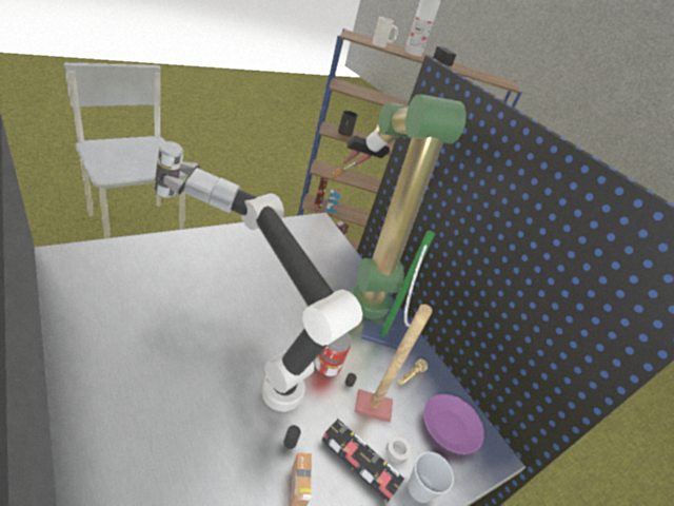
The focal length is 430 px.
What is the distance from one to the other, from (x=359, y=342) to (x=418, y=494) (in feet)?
1.319

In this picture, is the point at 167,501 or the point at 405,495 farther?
the point at 405,495

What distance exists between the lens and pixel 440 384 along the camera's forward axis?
1125 mm

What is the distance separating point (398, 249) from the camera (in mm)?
1129

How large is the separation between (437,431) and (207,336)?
0.594 metres

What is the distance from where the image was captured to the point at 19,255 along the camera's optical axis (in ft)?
2.697

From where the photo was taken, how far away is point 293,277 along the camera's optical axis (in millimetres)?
846

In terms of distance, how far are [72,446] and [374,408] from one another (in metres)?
0.614

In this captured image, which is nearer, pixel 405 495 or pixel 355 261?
pixel 405 495

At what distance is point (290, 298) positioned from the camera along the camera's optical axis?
1228mm

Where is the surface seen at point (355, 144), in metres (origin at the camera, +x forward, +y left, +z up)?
(1.400, -0.060, 0.349)

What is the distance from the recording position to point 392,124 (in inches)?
49.78

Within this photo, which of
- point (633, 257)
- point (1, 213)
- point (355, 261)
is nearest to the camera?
point (1, 213)

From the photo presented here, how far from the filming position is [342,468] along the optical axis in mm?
897

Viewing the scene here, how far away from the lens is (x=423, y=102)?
0.919 meters

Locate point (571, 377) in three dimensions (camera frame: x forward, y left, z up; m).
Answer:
(1.111, -0.602, -0.320)

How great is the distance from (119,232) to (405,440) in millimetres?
2092
